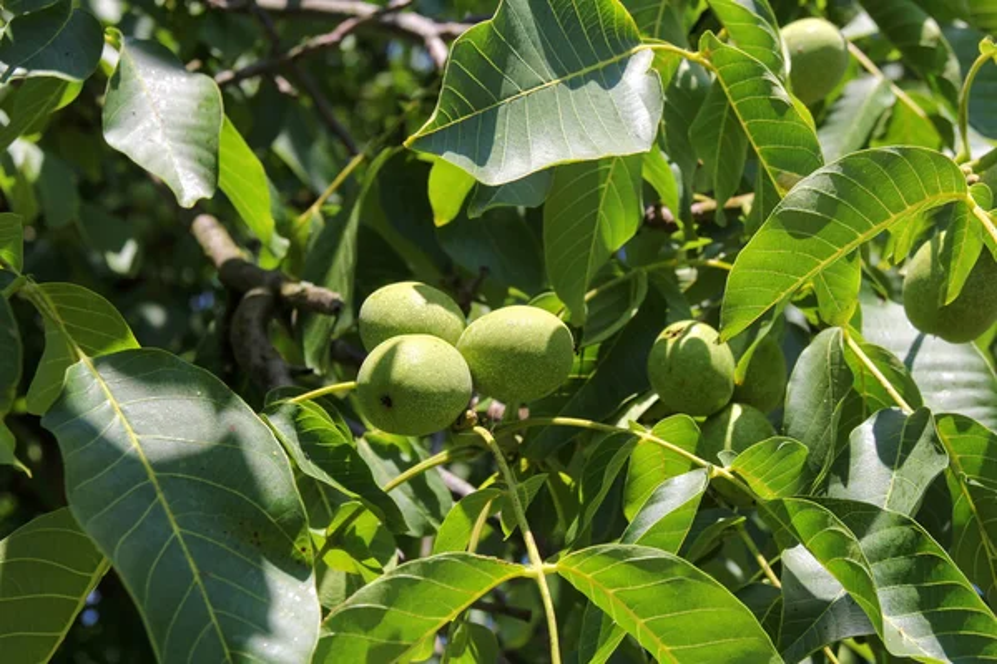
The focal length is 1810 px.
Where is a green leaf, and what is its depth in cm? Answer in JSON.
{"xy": [833, 223], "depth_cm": 63.4}
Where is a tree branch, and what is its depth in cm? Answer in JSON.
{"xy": [258, 274], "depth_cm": 90.2}
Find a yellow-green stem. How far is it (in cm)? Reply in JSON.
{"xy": [878, 374], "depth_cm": 70.1}
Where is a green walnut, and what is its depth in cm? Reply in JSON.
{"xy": [414, 385], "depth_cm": 64.9}
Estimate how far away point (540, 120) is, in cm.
65.9
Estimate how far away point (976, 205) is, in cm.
64.9
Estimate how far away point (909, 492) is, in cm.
64.4
